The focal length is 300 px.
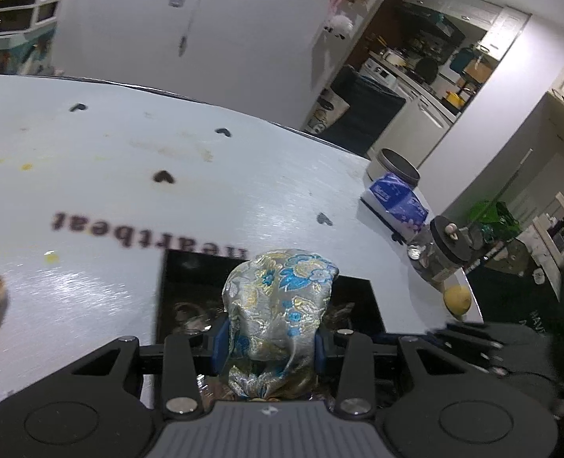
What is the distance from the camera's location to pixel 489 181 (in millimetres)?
1486

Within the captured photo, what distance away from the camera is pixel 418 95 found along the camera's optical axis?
2.041 m

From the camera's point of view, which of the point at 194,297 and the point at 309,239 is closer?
the point at 194,297

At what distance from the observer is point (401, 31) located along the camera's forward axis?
2.590 metres

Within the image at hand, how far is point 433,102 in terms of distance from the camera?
1.879 metres

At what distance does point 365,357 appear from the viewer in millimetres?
84

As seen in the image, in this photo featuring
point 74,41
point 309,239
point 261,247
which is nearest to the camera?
point 261,247

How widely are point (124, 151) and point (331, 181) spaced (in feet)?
1.156

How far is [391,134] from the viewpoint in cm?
231.5

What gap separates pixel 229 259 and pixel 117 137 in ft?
0.941

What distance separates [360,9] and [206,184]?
1.002 meters

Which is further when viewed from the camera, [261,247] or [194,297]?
[261,247]

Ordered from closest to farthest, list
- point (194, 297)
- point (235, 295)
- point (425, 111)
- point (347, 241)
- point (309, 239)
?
point (235, 295)
point (194, 297)
point (309, 239)
point (347, 241)
point (425, 111)

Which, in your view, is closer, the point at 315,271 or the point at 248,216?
the point at 315,271

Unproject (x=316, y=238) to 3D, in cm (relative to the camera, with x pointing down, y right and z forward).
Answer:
(1.3, 4.8, 40.3)

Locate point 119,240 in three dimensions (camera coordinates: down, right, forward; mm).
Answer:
(9, -165, 267)

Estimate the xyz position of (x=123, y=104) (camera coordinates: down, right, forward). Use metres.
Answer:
(-0.220, -0.268, 0.423)

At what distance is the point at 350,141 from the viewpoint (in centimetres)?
140.0

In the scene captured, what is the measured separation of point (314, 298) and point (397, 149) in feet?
7.779

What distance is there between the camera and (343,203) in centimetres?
49.8

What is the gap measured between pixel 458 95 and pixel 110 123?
90.54 inches

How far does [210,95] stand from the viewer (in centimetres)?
107.8

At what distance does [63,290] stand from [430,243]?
1.656 ft
